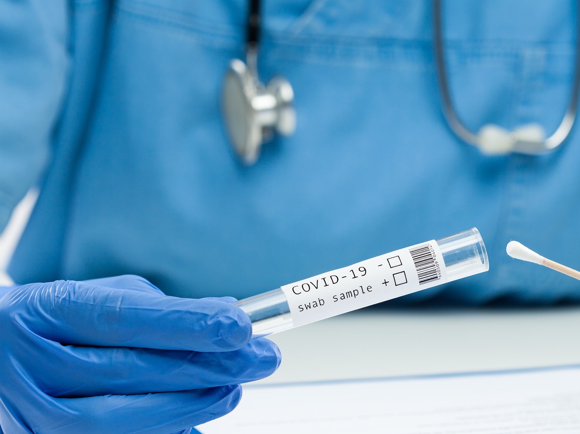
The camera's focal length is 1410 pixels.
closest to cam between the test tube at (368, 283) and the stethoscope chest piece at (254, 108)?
test tube

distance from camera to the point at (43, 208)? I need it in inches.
30.7

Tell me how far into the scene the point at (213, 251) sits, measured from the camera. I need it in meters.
0.760

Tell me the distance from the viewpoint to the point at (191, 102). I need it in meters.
0.742

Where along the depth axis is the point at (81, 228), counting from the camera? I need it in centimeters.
76.0

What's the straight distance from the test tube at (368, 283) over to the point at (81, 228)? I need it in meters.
0.290

